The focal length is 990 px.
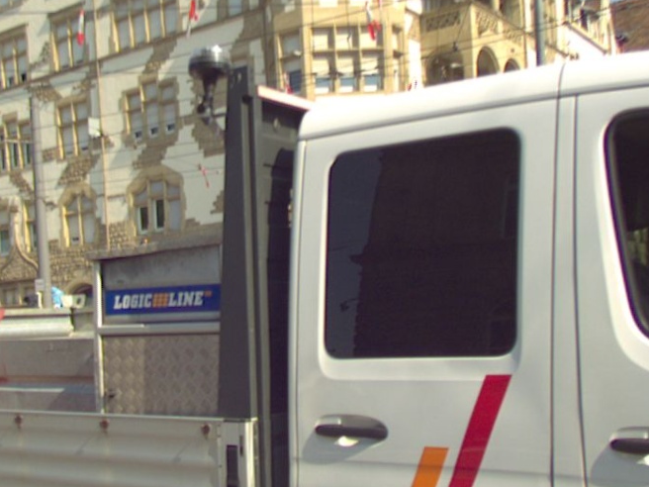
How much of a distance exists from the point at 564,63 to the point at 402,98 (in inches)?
18.7

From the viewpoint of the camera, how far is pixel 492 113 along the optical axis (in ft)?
9.89

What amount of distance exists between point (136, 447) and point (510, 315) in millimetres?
1358

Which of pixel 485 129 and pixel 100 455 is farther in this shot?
pixel 100 455

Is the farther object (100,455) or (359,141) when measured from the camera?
(100,455)

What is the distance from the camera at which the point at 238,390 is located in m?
3.21

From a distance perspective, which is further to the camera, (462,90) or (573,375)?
(462,90)

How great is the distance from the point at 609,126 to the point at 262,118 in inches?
41.0

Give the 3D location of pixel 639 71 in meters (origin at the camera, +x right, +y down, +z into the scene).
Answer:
(0.80, -0.42, 2.84)

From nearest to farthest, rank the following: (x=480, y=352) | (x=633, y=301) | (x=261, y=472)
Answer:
(x=633, y=301), (x=480, y=352), (x=261, y=472)

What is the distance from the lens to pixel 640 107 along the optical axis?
9.32 feet

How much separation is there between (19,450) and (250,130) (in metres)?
1.53

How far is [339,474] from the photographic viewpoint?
3087 millimetres

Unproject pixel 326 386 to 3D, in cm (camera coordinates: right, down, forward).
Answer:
(0, 44, 313)

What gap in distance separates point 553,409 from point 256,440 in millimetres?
917

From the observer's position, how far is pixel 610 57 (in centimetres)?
291

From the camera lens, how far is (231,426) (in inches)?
125

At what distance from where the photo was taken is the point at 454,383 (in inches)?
115

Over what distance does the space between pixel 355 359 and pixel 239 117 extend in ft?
2.75

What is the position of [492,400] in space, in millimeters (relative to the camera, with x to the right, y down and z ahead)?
(461, 434, 2878)

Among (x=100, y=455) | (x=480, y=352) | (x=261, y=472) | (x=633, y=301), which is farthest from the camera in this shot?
(x=100, y=455)

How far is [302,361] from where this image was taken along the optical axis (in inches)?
128

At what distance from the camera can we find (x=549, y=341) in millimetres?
2831
